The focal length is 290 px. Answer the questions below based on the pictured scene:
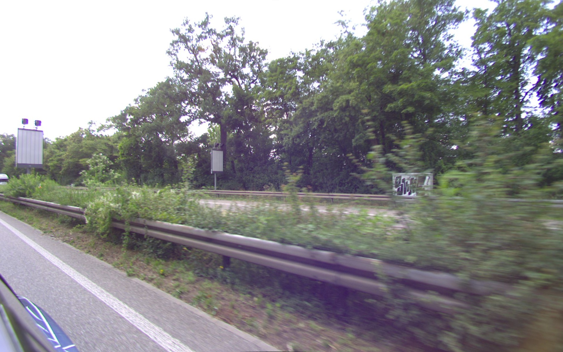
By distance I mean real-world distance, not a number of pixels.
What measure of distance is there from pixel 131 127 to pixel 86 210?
38.5 metres

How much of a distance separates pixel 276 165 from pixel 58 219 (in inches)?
720

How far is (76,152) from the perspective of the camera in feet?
189

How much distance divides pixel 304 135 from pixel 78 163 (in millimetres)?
55922

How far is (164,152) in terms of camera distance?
3944 cm

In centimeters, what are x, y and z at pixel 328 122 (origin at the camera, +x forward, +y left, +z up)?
(1981, -349, 346)

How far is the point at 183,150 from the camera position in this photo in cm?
3385

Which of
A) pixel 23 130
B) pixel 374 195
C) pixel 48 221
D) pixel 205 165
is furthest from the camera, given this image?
pixel 205 165

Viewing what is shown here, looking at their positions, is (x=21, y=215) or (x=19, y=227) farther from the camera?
(x=21, y=215)

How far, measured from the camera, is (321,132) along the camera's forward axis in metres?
20.8

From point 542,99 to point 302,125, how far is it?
23.5m

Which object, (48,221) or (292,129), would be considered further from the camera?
(292,129)

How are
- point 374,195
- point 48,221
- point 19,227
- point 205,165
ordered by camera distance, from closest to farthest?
1. point 19,227
2. point 48,221
3. point 374,195
4. point 205,165

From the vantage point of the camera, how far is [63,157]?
60.8 metres

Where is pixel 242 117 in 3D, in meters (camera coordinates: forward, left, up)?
(28.86, 3.42, 5.52)

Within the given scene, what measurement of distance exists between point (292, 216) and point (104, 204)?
26.1 ft

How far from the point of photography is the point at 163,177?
137 ft

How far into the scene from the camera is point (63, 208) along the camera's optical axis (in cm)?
935

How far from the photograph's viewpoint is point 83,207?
7.65 metres

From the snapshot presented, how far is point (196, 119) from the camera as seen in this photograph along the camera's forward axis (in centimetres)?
3406

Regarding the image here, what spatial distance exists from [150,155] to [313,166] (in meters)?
25.3

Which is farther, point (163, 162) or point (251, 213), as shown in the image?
point (163, 162)

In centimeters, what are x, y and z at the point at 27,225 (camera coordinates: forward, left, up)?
(979, 835, -163)
